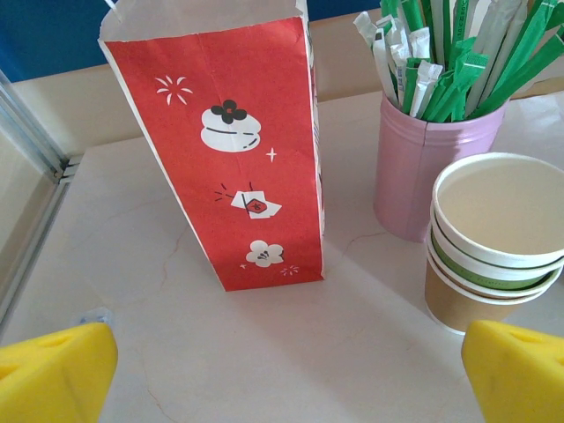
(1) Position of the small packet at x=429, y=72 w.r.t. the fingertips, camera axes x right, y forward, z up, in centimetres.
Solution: (9.3, 12.8, 12.4)
